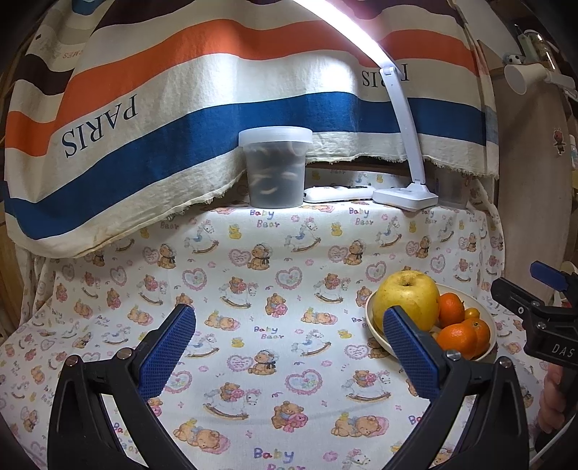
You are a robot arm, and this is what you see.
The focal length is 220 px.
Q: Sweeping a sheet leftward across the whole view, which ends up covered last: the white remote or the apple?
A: the white remote
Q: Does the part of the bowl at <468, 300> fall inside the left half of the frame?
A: no
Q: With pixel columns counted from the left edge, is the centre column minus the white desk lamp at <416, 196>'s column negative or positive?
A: negative
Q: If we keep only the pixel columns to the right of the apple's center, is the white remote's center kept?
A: no
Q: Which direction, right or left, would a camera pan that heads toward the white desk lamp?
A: right
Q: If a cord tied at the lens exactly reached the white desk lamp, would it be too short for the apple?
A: no
